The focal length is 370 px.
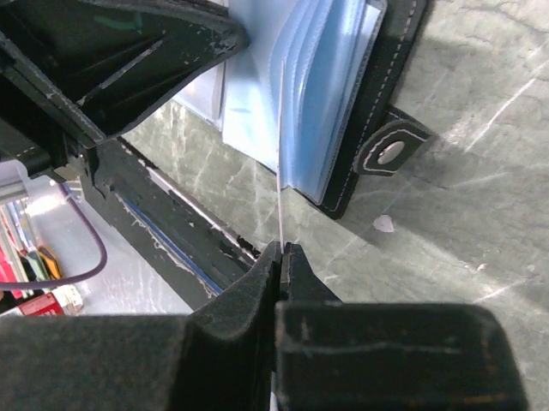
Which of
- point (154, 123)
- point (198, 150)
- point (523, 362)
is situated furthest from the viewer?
point (154, 123)

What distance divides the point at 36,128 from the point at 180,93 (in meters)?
0.099

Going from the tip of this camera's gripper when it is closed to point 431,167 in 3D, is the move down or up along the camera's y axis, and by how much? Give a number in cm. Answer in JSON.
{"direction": "up", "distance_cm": 3.3}

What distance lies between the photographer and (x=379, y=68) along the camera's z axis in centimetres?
13.6

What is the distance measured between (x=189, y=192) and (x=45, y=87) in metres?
0.152

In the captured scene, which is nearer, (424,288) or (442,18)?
(442,18)

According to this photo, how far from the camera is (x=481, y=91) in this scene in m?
0.117

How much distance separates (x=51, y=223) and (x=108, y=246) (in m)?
0.270

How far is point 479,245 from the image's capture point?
13.6 centimetres

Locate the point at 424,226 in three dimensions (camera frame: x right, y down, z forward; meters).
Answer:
(0.062, 0.009, 0.151)

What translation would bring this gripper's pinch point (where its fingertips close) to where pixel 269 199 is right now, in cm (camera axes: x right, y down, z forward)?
(-0.7, -2.1, 6.9)

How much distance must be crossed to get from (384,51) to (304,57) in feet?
0.108

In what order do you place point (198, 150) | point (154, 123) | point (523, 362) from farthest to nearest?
point (154, 123), point (198, 150), point (523, 362)

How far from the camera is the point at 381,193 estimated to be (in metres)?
0.160

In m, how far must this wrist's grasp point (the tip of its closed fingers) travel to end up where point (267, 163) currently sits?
0.060

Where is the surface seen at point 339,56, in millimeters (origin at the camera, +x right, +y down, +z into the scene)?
(25, -58, 142)

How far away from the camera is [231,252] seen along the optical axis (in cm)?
27.0

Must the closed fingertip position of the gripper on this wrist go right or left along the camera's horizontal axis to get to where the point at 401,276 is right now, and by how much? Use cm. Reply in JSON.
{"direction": "right", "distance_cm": 5.4}

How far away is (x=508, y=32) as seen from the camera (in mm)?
107

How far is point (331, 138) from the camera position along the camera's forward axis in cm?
16.1

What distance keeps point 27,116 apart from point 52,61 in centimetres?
2.3

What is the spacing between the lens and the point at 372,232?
0.563 feet

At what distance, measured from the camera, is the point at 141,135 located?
309 millimetres

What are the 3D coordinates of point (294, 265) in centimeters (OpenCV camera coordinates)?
(0.6, 1.8, 11.1)

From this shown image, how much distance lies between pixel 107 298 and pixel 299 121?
515 mm

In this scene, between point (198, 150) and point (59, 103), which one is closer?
point (59, 103)

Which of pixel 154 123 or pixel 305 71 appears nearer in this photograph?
pixel 305 71
